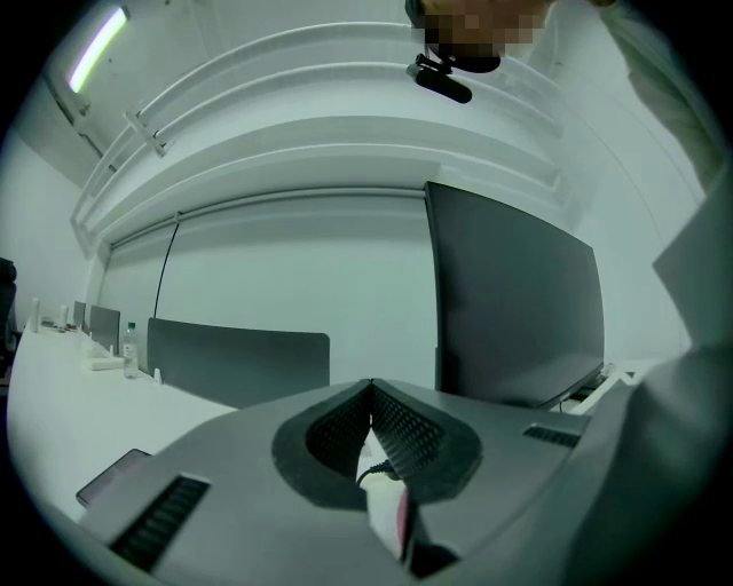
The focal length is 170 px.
(1) What's the depth to the spot at [494, 310]? (Unit: m) Use a full sentence.
Solution: The camera sees the spot at [494, 310] at a depth of 0.197 metres.
(2) Taking 0.4 metres as the threshold, is the spot at [470, 193] beyond it from the camera? Return a boolean.
Solution: False
(3) distance from camera to the spot at [525, 351]? (Unit: m) Use a full sentence.
Solution: The distance from the camera to the spot at [525, 351] is 0.194 metres.
(4) How far is the spot at [365, 218] from me, looking through this camera? (Unit: m) Use a full sentence.
Solution: The depth at the spot at [365, 218] is 0.860 metres.
(5) Tell me the distance from the camera to the spot at [380, 305]. (Unit: m) Use a full sentence.
Solution: The camera sees the spot at [380, 305] at a depth of 0.759 metres.
